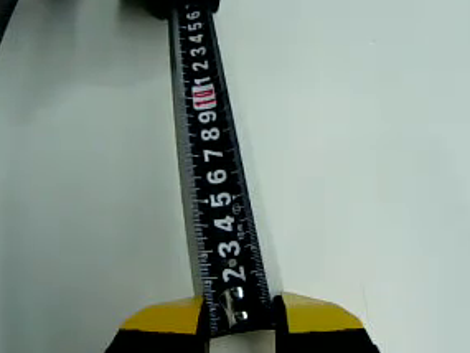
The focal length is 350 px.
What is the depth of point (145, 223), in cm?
14.2
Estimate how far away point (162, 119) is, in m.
0.167
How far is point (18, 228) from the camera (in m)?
0.141
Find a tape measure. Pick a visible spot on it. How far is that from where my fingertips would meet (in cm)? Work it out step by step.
Where the fingertips would meet: pixel (241, 294), depth ~ 12.5 cm
Tape measure: pixel (220, 221), depth ~ 12.9 cm
Forward = object depth - fingertip depth = 12.9 - 12.5 = 0.4 cm
Right of the fingertips ~ -0.8 cm
Down from the fingertips ~ -2.9 cm
Distance = sqrt(forward**2 + right**2 + down**2) = sqrt(0.4**2 + (-0.8)**2 + (-2.9)**2) = 3.0 cm
